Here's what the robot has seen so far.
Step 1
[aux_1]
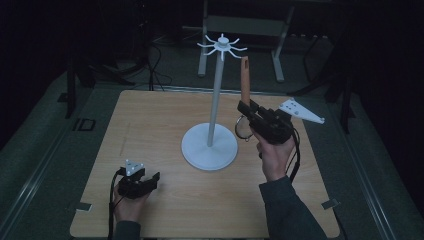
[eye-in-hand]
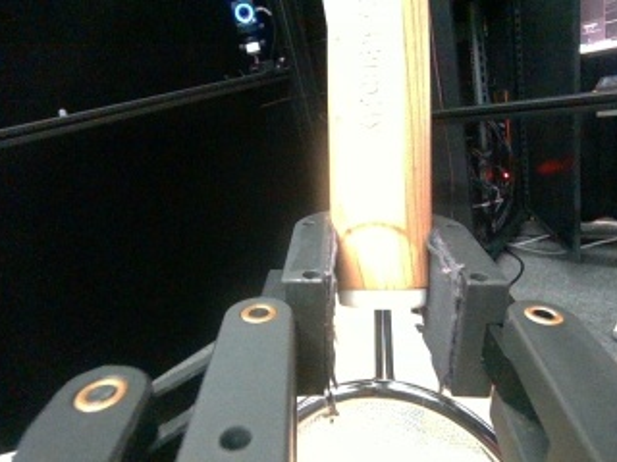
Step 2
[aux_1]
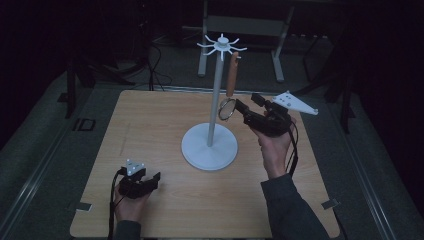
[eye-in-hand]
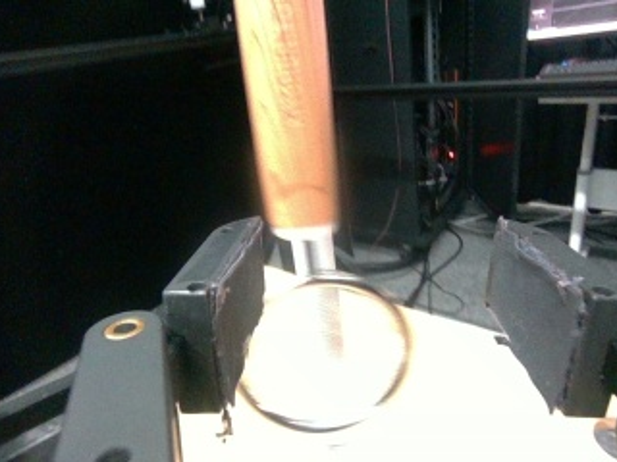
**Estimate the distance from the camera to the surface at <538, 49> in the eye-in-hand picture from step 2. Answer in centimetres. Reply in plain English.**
138 centimetres from the camera.

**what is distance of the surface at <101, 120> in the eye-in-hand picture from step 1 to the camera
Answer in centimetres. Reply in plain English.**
It's about 106 centimetres away.

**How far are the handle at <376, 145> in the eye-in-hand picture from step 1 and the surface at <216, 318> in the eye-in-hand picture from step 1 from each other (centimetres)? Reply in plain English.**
Roughly 132 centimetres.

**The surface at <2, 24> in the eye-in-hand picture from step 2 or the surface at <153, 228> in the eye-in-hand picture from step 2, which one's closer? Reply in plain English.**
The surface at <2, 24> in the eye-in-hand picture from step 2 is closest.

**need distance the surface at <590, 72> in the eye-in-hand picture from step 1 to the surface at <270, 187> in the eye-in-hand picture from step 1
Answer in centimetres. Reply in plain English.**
Best guess: 116 centimetres.

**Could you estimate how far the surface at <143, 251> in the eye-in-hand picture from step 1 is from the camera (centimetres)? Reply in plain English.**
118 centimetres, roughly.

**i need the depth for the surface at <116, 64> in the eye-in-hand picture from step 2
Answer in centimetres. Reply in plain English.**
Roughly 114 centimetres from the viewpoint.

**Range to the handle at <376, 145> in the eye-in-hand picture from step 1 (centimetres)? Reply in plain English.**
The camera is 9 centimetres from the handle at <376, 145> in the eye-in-hand picture from step 1.

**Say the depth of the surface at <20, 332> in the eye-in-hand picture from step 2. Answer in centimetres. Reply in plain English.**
Approximately 105 centimetres.

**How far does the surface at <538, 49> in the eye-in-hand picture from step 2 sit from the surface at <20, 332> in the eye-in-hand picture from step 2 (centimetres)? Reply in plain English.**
175 centimetres

